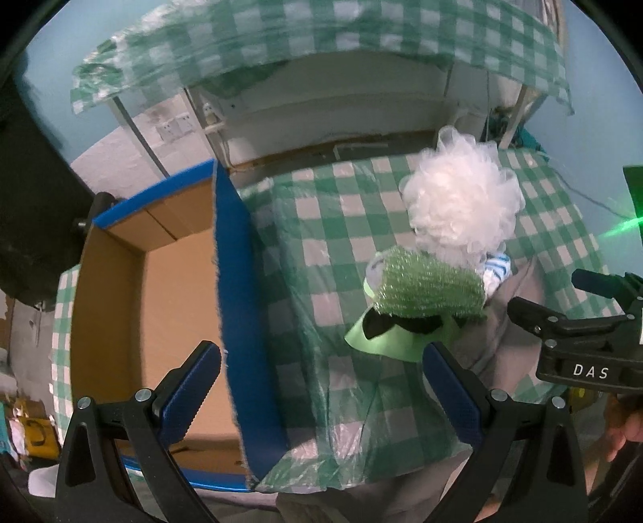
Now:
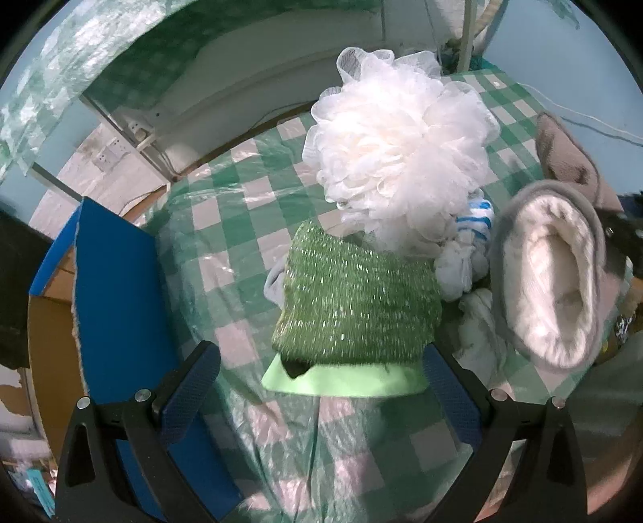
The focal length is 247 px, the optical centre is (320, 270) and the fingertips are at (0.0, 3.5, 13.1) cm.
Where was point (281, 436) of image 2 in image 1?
[349, 385]
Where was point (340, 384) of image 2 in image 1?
[400, 349]
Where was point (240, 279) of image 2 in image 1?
[335, 263]
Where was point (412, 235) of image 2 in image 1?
[463, 260]
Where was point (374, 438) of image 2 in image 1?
[416, 396]
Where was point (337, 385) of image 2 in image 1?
[398, 350]
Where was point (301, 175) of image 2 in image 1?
[385, 202]
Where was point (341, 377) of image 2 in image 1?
[403, 344]
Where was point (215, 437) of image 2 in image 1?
[282, 386]
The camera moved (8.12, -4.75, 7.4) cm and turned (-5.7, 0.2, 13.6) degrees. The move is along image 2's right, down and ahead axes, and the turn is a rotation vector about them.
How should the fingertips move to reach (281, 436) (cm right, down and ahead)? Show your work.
Match in image 1: (349, 385)
Lens distortion: too large to triangulate
Depth by eye: about 15.8 cm
Right of the camera: about -3.0 cm
Down from the camera: about 12.8 cm
From the fingertips = (right, down, depth) - fingertips = (-3.0, 12.8, 15.8) - (0.0, 3.5, 13.1) = (-3.0, 9.3, 2.7) cm
Between the fingers? no
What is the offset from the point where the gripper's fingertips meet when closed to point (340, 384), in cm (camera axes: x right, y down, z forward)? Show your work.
Match in image 1: (400, 349)
Lens distortion: small
Corrected for the turn = (400, 349) rotated by (5.7, -0.2, -13.6) degrees = (410, 303)
Parallax in y = 303 - 384 = -81 px
Pixels from centre = 303 - 270 = 33 px
Depth = (focal length * move down - pixels from centre * move ahead) / parallax = (247 * (-4.75) - 33 * 7.4) / (-81) = (-1173.25 - 244.2) / (-81) = -1417.45 / (-81) = 17.5 cm
Right of the camera: about 1.5 cm
Down from the camera: about 8.8 cm
From the fingertips = (right, down, depth) - fingertips = (1.5, 8.8, 17.5) - (0.0, 3.5, 13.1) = (1.5, 5.3, 4.4) cm
Between the fingers? no
